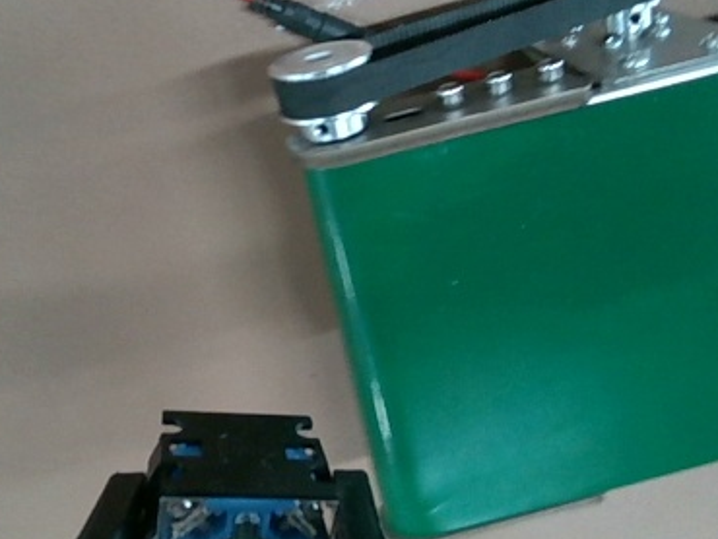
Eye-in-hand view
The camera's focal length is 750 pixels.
How far away does the spot at [307, 72] sit from the point where this was shot (m)? Answer in JSON.
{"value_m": 0.191}
Guess how far the spot at [542, 448] is from the lens. Use m. Answer in JSON.
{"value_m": 0.268}
Tell me the distance between the camera and the spot at [288, 311]. Use m. Answer in JSON.
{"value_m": 0.303}
Seen from the camera, which is farther off, the spot at [28, 55] or the spot at [37, 260]? Answer in JSON.
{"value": "spot at [37, 260]"}
distance from camera to the spot at [635, 68] (m)? Answer in JSON.
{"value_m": 0.215}
How far away from the viewer does the spot at [313, 16] sit (m)? Answer in JSON.
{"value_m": 0.242}
